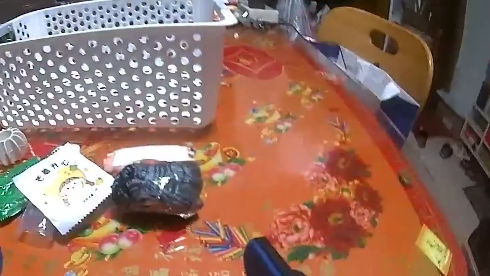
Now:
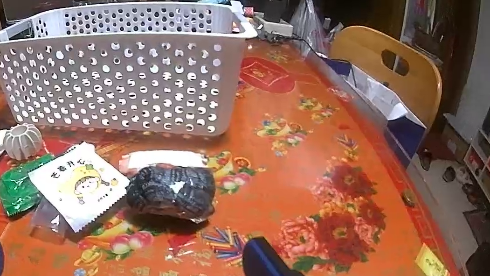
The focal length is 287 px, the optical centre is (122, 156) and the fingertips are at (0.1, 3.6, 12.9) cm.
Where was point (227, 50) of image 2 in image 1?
[207, 39]
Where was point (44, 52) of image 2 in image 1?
[23, 55]
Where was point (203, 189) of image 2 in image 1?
[189, 183]
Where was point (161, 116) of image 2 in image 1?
[145, 111]
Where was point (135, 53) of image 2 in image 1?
[115, 48]
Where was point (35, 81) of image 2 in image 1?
[17, 85]
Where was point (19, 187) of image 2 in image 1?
[6, 192]
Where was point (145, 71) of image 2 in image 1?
[126, 66]
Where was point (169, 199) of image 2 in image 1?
[154, 195]
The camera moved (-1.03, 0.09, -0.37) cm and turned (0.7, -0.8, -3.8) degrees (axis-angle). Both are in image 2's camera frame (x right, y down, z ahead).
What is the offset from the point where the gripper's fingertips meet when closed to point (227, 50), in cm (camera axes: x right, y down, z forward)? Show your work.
Match in image 1: (207, 39)
Lens distortion: too large to triangulate
Estimated depth: about 22.9 cm
Right of the camera: about 9.2 cm
Down from the camera: about -9.3 cm
Offset = (right, down, depth) - fingertips = (9.2, -9.3, 22.9) - (0.1, 3.6, 12.9) = (9.1, -12.9, 10.0) cm
Between the fingers? no
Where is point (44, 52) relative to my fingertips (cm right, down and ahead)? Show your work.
Match in image 1: (23, 55)
Lens distortion: too large to triangulate
Estimated depth: about 26.8 cm
Right of the camera: about -7.8 cm
Down from the camera: about -10.4 cm
Offset = (right, down, depth) - fingertips = (-7.8, -10.4, 26.8) - (0.1, 3.6, 12.9) = (-7.9, -14.0, 13.9) cm
Between the fingers? no
